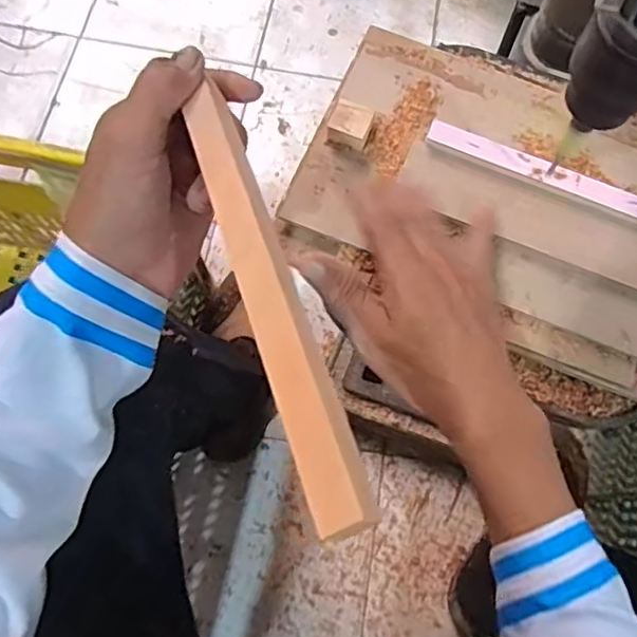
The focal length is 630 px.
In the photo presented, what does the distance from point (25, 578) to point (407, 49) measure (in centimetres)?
41.8

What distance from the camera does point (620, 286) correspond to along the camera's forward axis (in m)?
0.412

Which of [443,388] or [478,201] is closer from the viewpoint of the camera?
[443,388]

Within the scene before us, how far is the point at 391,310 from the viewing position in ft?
1.143

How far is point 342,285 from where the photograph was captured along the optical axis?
0.347m

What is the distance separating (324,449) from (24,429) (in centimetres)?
16.3

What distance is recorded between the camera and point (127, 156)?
292 mm

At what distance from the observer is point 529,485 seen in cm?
32.0

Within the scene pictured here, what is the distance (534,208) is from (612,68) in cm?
15.1

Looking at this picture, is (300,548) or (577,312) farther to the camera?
(300,548)

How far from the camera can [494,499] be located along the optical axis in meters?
0.319

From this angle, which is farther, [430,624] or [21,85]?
[21,85]

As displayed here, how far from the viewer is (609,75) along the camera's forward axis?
0.898 feet

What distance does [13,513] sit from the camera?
324 millimetres

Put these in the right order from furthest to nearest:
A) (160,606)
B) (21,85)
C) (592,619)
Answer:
(21,85)
(160,606)
(592,619)

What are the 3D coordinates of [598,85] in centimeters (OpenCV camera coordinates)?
(13.8, -11.5, 28.3)

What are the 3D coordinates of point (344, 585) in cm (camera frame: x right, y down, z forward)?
(3.9, 32.5, 82.2)

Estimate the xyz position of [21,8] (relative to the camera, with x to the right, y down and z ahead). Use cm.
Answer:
(-49.4, -52.4, 106.4)

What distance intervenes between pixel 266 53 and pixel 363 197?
757 millimetres

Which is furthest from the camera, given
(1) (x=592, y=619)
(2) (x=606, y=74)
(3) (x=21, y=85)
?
(3) (x=21, y=85)

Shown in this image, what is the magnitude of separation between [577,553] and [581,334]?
0.147 meters

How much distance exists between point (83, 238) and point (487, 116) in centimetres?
30.0

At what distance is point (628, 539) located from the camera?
69.4 cm
